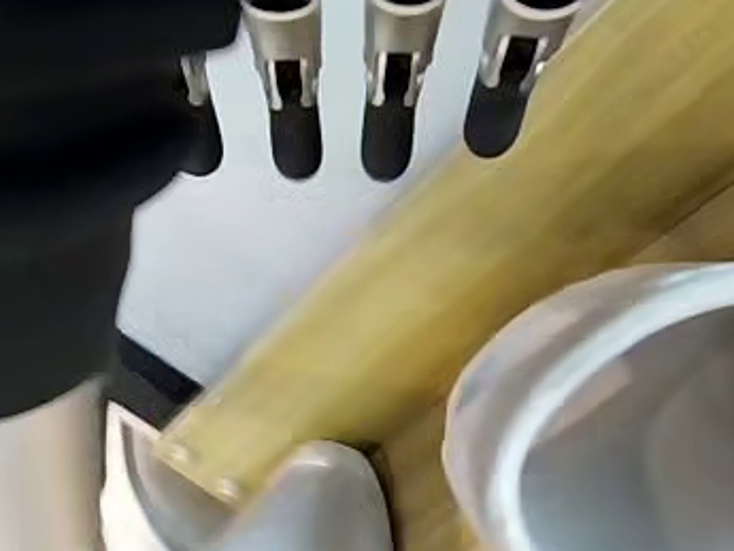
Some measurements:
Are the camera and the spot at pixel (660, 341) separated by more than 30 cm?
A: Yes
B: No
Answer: B: No
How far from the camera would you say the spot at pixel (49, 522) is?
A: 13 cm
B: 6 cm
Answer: B: 6 cm
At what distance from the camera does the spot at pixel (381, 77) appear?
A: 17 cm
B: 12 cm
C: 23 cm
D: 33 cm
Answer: A: 17 cm
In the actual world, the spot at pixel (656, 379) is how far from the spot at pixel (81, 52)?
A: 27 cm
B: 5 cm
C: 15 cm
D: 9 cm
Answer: C: 15 cm
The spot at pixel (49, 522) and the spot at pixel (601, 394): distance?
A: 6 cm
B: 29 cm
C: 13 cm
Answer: C: 13 cm
